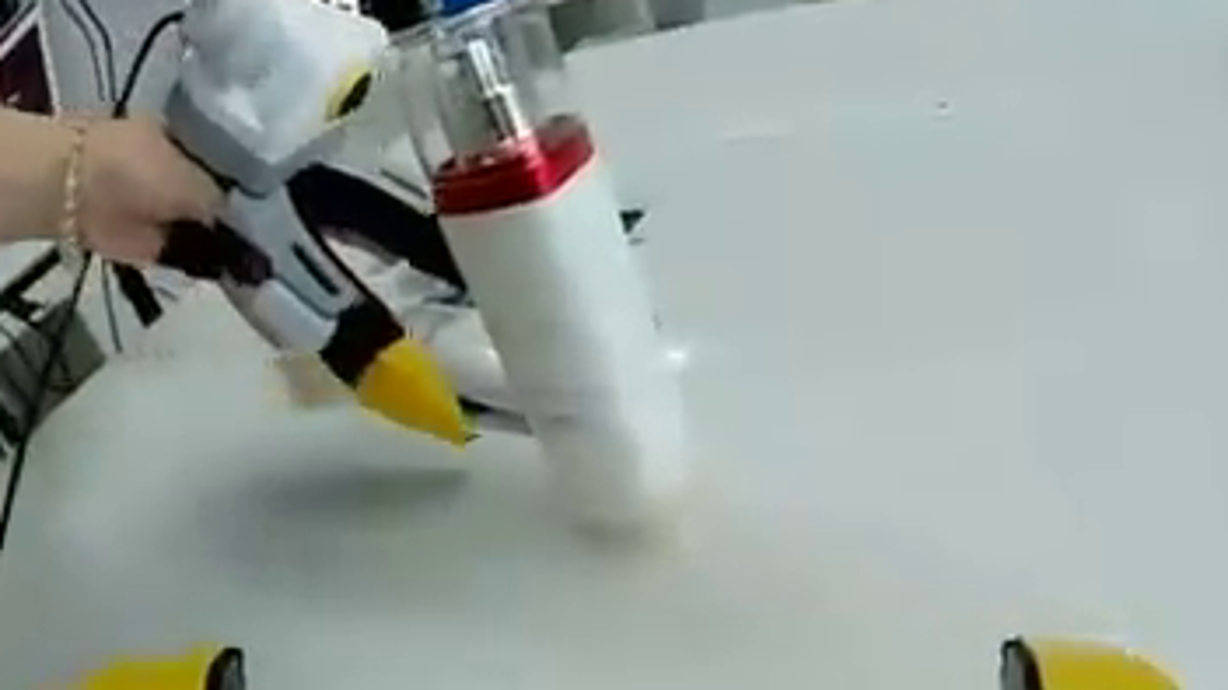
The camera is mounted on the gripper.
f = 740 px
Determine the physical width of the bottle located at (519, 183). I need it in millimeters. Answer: 45mm.
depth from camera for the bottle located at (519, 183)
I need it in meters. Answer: 0.180m.
